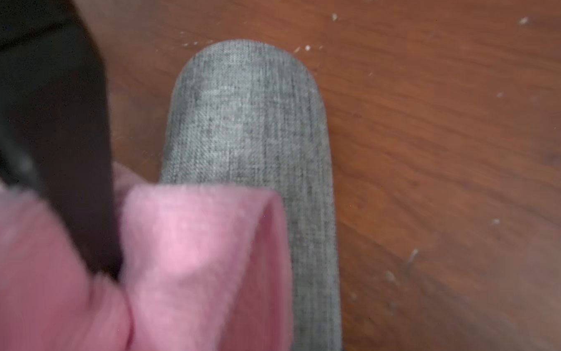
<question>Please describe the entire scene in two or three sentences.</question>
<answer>A soft pink cloth lies partly over an elongated grey object with a woven fabric texture and a rounded end. Both are on a reddish-brown wooden surface scattered with small pale crumbs or specks. A dark, blurred gripper part enters from the left side.</answer>
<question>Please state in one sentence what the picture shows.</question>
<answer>The picture shows a pink cloth and a rounded grey fabric-textured object on a brown wooden surface, with a dark gripper part at the left.</answer>
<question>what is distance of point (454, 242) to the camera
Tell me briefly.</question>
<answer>About 9.5cm.</answer>
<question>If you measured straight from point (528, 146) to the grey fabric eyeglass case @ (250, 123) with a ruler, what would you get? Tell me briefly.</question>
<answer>Around 8.4cm, point to point.</answer>
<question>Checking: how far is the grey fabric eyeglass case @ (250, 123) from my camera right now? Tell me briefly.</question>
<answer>Looks like 9.1cm.</answer>
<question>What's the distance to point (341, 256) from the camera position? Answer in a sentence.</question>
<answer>The depth is 10.6cm.</answer>
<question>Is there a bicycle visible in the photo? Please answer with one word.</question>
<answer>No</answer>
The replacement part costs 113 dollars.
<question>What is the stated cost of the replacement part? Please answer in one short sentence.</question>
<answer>The replacement part costs 113 dollars.</answer>
